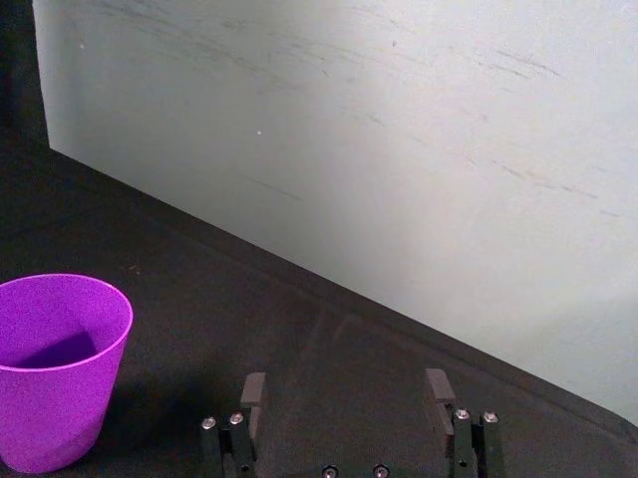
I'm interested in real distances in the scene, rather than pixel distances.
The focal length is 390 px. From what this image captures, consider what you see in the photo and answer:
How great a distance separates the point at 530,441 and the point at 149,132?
787 millimetres

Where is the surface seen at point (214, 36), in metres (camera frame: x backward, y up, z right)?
(-0.669, 0.350, -0.178)

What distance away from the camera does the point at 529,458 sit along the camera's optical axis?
11.78 inches

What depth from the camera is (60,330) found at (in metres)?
0.203

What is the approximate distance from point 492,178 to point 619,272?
23.9cm

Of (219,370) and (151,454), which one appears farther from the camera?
(219,370)

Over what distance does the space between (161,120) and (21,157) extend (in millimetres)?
347

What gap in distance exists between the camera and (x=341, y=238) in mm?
727

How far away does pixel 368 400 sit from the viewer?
29.7 cm

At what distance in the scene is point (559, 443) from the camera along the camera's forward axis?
0.322 m

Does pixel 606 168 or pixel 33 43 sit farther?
pixel 33 43

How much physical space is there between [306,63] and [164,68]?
0.278 metres

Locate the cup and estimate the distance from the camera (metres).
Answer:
(61, 368), 0.149 metres

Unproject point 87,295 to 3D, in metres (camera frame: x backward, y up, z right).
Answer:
(-0.198, -0.028, -0.117)

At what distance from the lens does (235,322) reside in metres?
0.326

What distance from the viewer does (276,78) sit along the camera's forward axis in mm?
660

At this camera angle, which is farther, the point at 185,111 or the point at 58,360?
the point at 185,111

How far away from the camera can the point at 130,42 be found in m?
0.724
